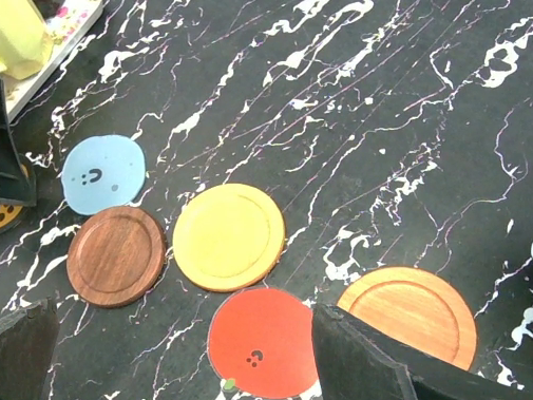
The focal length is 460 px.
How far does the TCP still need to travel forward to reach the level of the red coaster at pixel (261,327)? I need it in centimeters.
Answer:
~9.2cm
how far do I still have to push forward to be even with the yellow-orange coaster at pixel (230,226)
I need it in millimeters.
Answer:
~168mm
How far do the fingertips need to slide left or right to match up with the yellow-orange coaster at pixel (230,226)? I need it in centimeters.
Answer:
3.1cm to the right
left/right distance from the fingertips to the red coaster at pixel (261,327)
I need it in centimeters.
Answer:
5.0cm to the right
